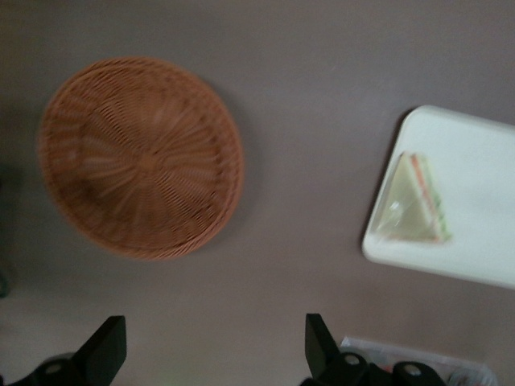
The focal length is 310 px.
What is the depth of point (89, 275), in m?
0.552
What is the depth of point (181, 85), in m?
0.428
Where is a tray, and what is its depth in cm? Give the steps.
Pixel: (475, 161)
Endpoints: (436, 273), (467, 116)
Size in the image = √((467 − 436)² + (273 − 116)²) = 160 px
Real size ≈ 27.8 cm
Distance from the camera = focal length × real size ÷ size in the image = 310 × 27.8 ÷ 160 = 53.9 cm
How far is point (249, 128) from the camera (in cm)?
49.0
